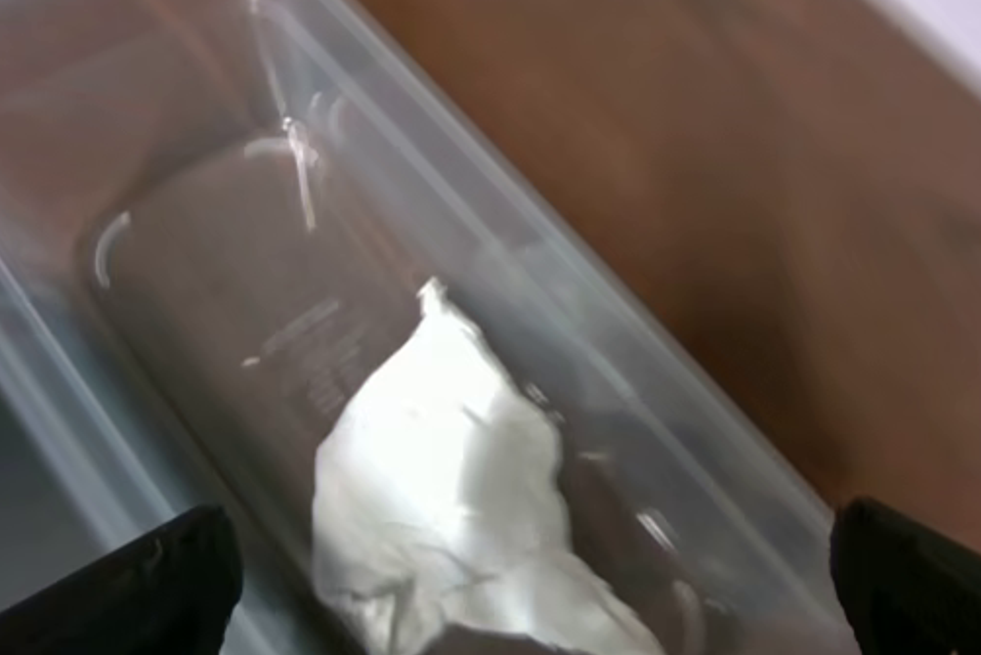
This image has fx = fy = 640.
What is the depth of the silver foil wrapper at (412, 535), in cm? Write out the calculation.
Physical size: about 9.7 cm
Edges: (313, 584), (557, 466)
Size in pixels = sqrt((557 - 313)^2 + (584 - 466)^2) = 271 px
Distance = focal length * physical size / size in pixels = 640 * 9.7 / 271 = 22.9 cm
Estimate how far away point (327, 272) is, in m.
0.269
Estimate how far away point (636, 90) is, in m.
0.332
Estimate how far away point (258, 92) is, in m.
0.276
